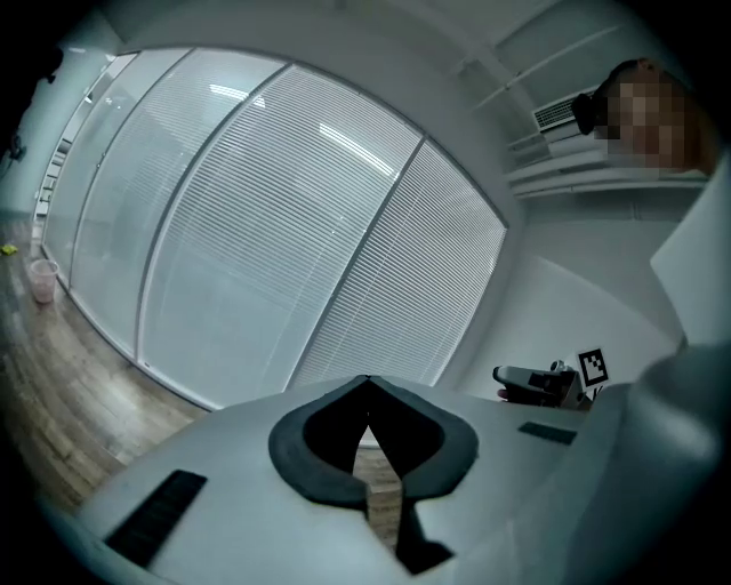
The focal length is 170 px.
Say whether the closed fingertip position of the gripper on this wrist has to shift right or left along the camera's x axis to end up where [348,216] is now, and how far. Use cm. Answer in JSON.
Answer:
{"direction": "left", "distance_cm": 10.7}

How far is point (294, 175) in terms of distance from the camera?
82.3 centimetres

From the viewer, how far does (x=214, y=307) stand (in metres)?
0.80

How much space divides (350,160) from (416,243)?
67.9cm

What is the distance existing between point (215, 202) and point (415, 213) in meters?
1.22

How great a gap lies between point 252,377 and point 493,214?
233.9cm

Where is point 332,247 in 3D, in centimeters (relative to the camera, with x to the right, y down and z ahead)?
(-18.8, -25.4, 95.9)

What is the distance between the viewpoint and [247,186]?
2.481 feet

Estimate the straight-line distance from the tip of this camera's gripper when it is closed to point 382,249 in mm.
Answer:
987

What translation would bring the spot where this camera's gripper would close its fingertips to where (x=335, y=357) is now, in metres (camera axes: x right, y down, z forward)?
(-0.204, 0.366, 0.943)

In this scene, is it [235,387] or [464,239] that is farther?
[464,239]

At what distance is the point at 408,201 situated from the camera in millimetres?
1046

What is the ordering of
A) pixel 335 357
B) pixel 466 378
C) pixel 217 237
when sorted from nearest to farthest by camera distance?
1. pixel 217 237
2. pixel 335 357
3. pixel 466 378

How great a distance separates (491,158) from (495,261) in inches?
39.84

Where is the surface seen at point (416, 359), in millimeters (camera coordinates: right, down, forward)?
(393, 529, 1266)

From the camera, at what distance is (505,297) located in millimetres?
1483

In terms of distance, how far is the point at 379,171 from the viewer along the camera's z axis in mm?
962

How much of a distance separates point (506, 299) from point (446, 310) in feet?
2.68

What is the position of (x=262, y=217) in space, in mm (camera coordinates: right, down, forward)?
(-564, -404, 815)

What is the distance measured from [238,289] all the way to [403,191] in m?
1.17

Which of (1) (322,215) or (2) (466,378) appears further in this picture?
(2) (466,378)

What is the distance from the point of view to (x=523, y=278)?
54.85 inches

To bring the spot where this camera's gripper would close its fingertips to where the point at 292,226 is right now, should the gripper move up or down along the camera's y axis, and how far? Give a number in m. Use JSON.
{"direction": "up", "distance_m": 0.411}

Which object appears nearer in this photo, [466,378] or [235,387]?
[235,387]

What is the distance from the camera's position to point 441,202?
1127 mm

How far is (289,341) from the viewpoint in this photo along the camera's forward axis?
95.5 cm

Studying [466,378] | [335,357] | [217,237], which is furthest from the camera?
[466,378]
